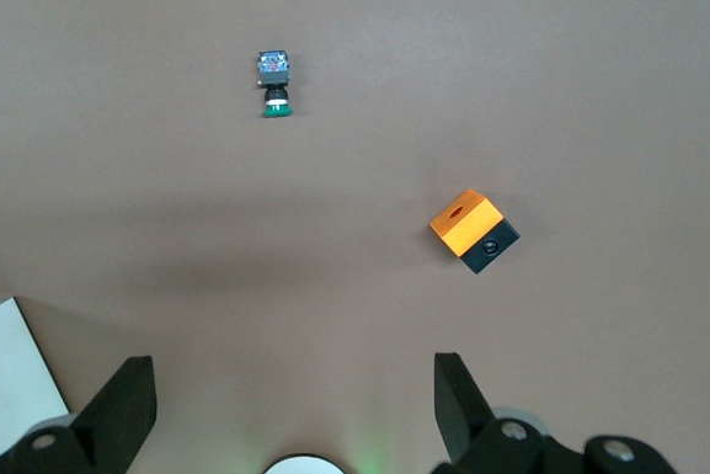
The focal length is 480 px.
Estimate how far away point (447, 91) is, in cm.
61.3
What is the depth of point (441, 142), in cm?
62.4
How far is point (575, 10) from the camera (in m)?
0.59
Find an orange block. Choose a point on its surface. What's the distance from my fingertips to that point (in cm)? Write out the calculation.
Where the fingertips would meet: pixel (295, 362), depth ≈ 16.4 cm
Orange block: pixel (469, 217), depth ≈ 56.3 cm
Ahead = object depth − fingertip depth = 56.3 − 16.4 = 39.9 cm
Right of the fingertips ≈ 18.0 cm
Down from the fingertips ≈ -2.6 cm
Total distance = √(ahead² + right² + down²) = √(39.9² + 18.0² + (-2.6)²) = 43.8 cm
